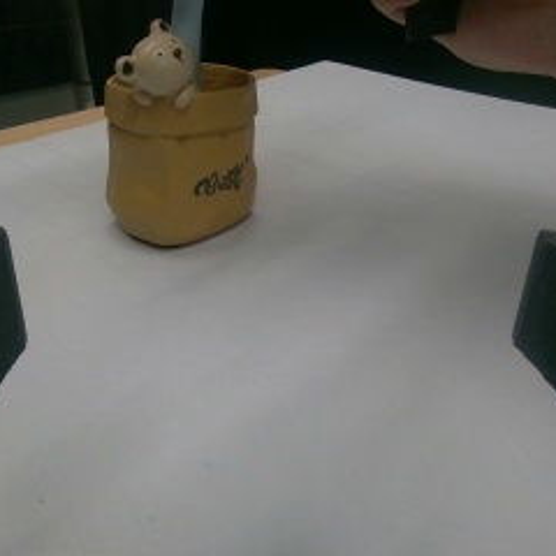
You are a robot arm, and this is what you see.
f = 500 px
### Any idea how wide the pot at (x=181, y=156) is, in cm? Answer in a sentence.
A grasp on the pot at (x=181, y=156) requires a jaw opening of about 7.4 cm.

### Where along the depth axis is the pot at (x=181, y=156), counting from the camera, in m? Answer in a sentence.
The pot at (x=181, y=156) appears at a camera distance of 0.240 m.

